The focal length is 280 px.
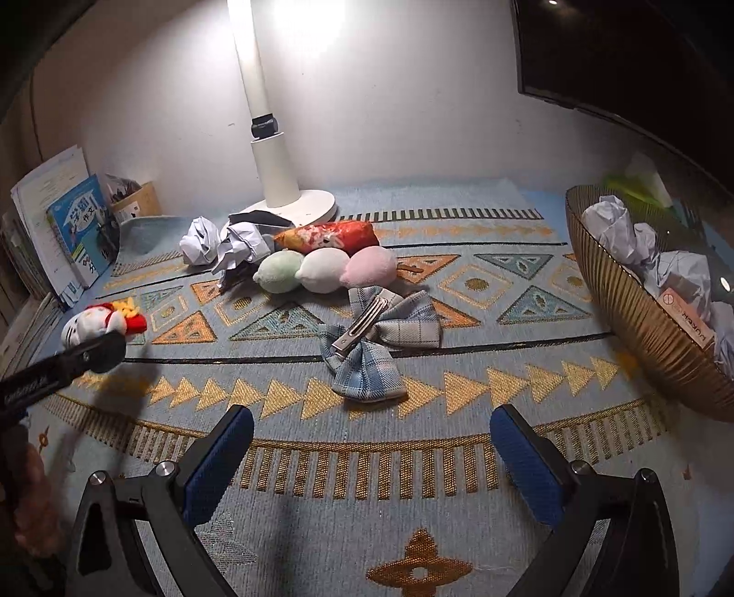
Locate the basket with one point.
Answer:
(642, 322)

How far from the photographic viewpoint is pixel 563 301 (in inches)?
7.35

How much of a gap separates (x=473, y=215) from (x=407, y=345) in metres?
0.213

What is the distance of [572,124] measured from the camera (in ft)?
0.878

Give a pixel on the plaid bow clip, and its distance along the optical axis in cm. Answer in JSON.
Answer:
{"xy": [372, 340], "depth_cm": 17.2}

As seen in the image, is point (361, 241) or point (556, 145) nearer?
point (361, 241)

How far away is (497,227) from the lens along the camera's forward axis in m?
0.272

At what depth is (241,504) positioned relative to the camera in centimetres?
11.4

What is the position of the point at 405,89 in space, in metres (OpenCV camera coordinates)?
(0.048, -0.319, 0.281)

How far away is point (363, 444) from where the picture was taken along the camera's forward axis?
13.5cm

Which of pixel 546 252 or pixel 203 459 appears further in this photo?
pixel 546 252

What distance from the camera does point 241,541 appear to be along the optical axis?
9.9 centimetres

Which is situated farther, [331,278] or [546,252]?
[546,252]

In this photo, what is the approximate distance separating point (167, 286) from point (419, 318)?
0.300m

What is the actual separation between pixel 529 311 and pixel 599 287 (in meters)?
0.063

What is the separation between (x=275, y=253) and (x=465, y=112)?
0.327 m

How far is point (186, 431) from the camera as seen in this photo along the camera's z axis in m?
0.146

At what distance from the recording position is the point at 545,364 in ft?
0.497

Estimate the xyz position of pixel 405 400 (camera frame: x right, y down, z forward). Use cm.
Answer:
(1.9, 4.1, 15.0)
